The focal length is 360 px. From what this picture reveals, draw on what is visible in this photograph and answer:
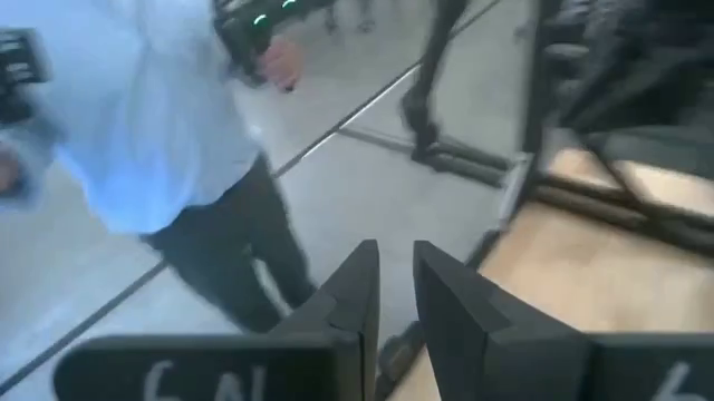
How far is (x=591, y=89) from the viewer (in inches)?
11.61

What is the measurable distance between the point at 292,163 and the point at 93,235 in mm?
1459

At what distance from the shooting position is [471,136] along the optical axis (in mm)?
2412

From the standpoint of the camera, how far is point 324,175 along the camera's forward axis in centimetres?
241.8

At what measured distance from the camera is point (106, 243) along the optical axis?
2.39 meters

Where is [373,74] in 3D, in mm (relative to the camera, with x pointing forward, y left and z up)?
(3429, -153, 1183)

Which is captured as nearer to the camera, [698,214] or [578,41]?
[578,41]

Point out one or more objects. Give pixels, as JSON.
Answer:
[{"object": "person", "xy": [167, 145]}]

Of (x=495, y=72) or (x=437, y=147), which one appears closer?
(x=437, y=147)

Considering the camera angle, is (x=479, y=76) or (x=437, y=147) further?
(x=479, y=76)

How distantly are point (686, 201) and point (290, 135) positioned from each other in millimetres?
2569

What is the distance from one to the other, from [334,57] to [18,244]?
3.19 m

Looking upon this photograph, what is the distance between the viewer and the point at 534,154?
0.67m

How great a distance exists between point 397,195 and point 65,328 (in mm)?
1934

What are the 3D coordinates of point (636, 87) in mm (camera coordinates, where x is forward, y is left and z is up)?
(270, -210, 84)

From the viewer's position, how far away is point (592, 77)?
29.6cm

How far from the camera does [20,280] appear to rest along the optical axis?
2294 millimetres

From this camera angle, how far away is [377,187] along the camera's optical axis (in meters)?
2.21
